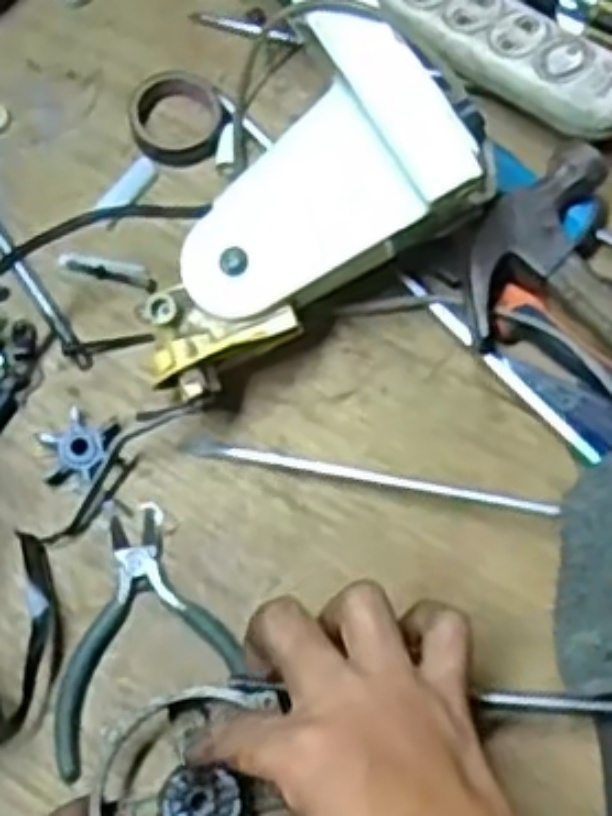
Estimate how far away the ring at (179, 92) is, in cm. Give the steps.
Edges: (128, 118), (228, 118)
Real size: about 5.1 cm
Apparent size = 228 - 128 = 100 px
Focal length: about 1250 px
Distance = focal length * real size / apparent size = 1250 * 5.1 / 100 = 63.8 cm
